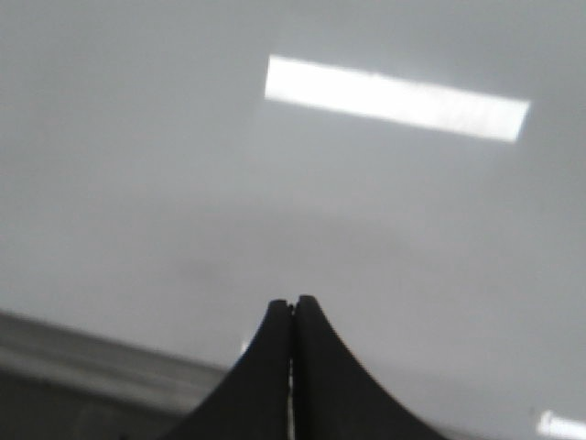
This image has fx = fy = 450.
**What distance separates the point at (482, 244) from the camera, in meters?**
approximately 0.188 meters

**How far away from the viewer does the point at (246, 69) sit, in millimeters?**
approximately 194 millimeters

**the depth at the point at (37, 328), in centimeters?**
approximately 19.1 centimeters

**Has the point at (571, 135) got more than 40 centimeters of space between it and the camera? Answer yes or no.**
no

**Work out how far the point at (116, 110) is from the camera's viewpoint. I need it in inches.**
approximately 7.6 inches

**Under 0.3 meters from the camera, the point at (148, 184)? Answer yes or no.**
yes

